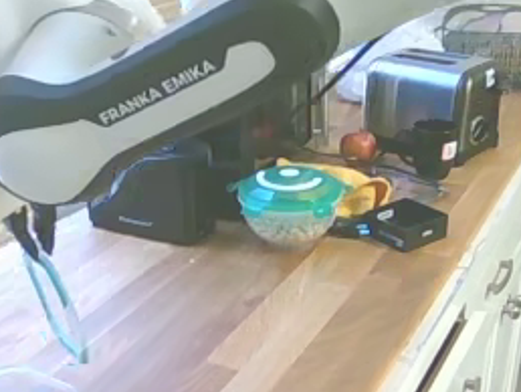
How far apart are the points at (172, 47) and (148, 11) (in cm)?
14.6
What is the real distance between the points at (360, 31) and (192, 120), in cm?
10.8
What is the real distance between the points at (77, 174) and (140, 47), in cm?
9.5
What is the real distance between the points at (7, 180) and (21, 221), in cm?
23.4
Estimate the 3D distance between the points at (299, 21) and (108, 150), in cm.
14.8
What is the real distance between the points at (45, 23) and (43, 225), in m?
0.267
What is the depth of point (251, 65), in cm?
44.3
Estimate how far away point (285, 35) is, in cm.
42.6
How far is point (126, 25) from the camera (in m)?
0.556
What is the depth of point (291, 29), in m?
0.424
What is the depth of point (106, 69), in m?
0.478
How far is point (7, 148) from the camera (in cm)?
50.9
